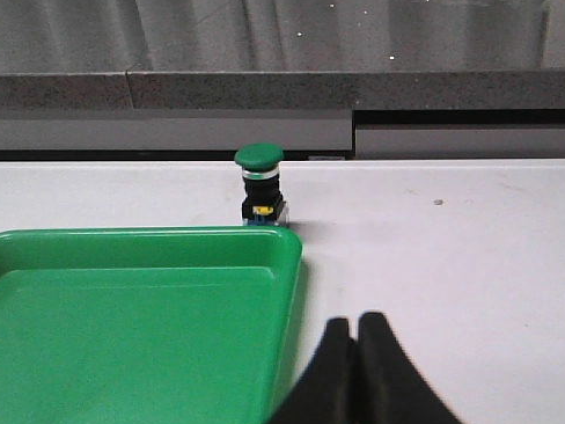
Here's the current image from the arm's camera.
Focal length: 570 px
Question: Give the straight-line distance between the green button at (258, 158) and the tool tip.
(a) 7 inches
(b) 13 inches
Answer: (b)

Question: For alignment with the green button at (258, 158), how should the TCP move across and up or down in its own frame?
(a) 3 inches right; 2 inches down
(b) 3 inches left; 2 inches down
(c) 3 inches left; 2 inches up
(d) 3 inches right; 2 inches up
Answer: (b)

